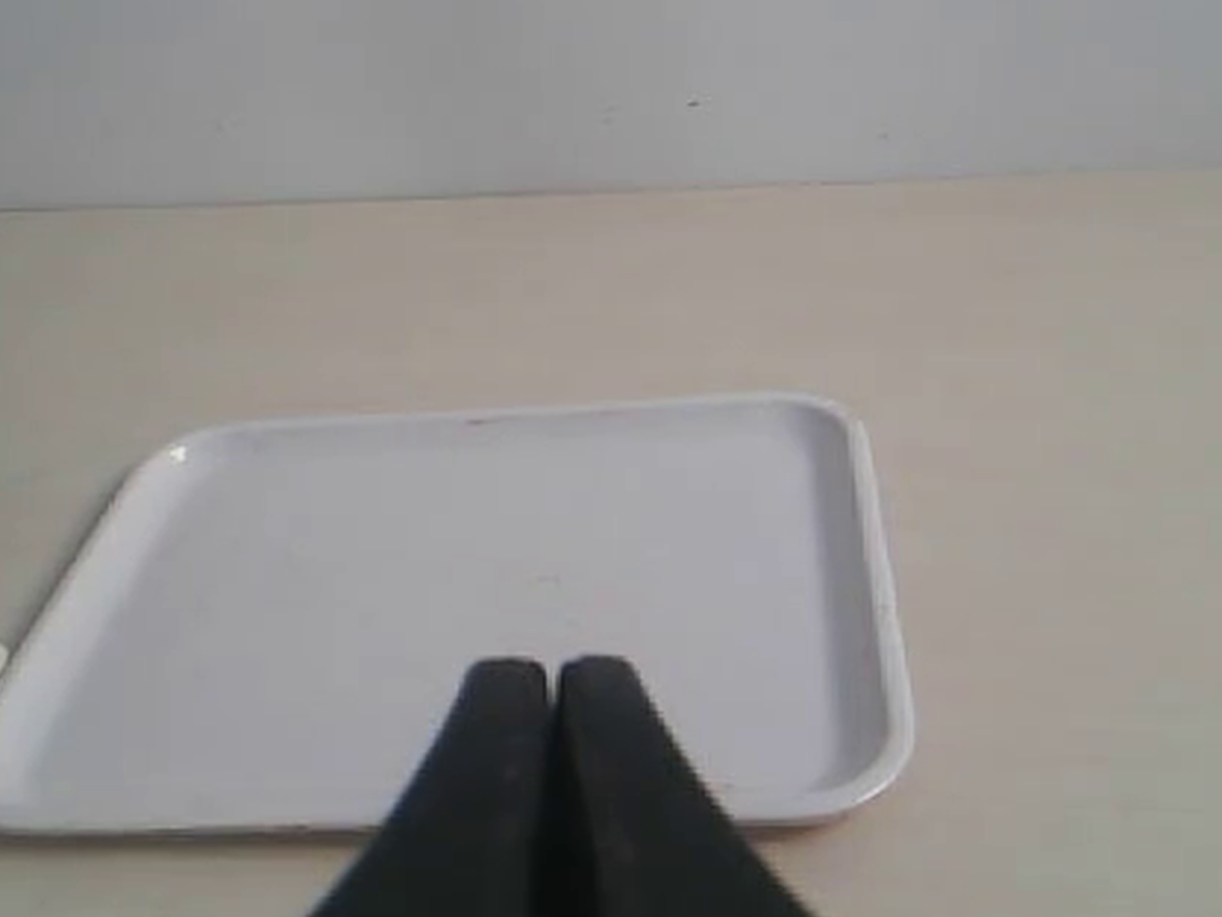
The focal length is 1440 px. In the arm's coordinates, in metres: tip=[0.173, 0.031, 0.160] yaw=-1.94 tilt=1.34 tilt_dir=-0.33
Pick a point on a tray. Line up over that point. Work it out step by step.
Tray: pixel (242, 662)
Going straight down, the gripper lands: below the picture
Offset right in the picture ≈ -0.121 m
Offset up in the picture ≈ 0.231 m
Picture right, in the arm's axes = (cos(yaw), sin(yaw)) = (cos(-1.94), sin(-1.94)) = (-0.361, -0.933)
Picture up, in the arm's axes = (-sin(yaw), cos(yaw)) = (0.933, -0.361)
Move = offset right · picture right + offset up · picture up = -0.121 · (-0.361, -0.933) + 0.231 · (0.933, -0.361) = (0.259, 0.030) m
Target = tip + move = (0.173, 0.031) + (0.259, 0.030) = (0.432, 0.061) m
Distance to move = √(0.259² + 0.030²) = 0.261 m
Lined up to begin with (within 0.02 m)? 0.261 ≥ 0.02, so no
